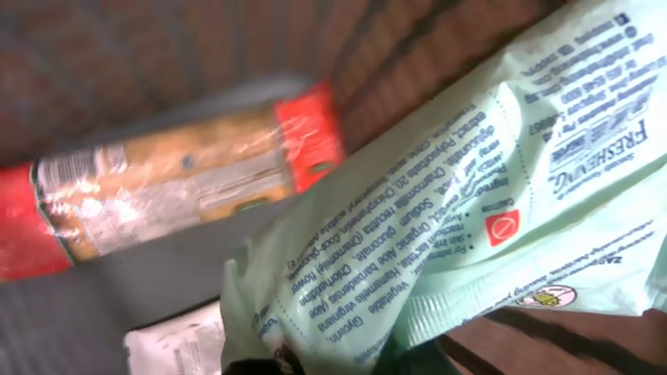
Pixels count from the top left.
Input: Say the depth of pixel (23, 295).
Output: Approx. 26.6 cm
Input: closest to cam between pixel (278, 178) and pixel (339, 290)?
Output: Pixel (339, 290)
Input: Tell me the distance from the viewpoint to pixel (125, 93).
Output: Approx. 23.9 cm
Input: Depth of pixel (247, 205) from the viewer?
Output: Approx. 30.0 cm
